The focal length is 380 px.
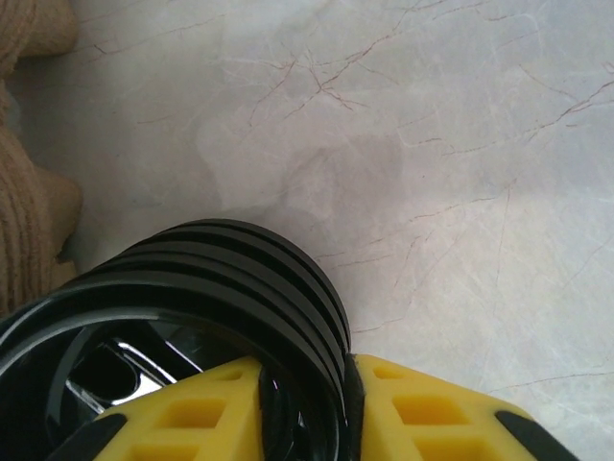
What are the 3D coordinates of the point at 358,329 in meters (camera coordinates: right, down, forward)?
(0.022, 0.038, 0.148)

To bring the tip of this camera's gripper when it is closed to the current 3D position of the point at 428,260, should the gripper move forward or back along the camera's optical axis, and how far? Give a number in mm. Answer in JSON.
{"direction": "forward", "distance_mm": 47}

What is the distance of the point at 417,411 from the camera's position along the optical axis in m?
0.071

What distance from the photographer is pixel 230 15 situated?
13.5cm

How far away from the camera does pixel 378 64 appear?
13.1 cm

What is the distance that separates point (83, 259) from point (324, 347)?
12.1 centimetres

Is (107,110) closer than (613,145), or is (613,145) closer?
(613,145)

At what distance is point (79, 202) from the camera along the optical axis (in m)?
0.152

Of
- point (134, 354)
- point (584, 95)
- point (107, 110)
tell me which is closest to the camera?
point (134, 354)

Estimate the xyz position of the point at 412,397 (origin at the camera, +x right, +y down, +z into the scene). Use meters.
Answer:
(0.020, 0.031, 0.069)

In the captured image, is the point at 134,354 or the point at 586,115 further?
the point at 586,115

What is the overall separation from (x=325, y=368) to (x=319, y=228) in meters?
0.067

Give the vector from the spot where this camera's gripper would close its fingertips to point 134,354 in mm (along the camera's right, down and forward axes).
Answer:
(-47, -2, 9)

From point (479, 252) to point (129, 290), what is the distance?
0.382ft

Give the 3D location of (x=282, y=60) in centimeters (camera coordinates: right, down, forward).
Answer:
(-0.7, -6.2, 13.5)

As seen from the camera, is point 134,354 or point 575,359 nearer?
point 134,354

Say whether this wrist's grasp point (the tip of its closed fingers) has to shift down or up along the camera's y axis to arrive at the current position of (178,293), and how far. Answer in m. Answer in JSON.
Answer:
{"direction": "up", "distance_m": 0.023}

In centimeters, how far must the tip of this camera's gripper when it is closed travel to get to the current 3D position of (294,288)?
2.1

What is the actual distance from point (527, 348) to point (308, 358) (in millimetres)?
104

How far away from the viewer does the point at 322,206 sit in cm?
14.2

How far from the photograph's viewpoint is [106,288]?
7.5 cm

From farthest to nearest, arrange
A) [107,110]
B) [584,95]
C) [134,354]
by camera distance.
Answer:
1. [107,110]
2. [584,95]
3. [134,354]

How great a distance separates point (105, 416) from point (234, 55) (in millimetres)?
121

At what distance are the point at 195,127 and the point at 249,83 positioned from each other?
0.088ft

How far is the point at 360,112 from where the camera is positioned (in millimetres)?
134

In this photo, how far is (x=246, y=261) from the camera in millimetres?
95

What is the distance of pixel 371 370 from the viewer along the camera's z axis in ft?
0.261
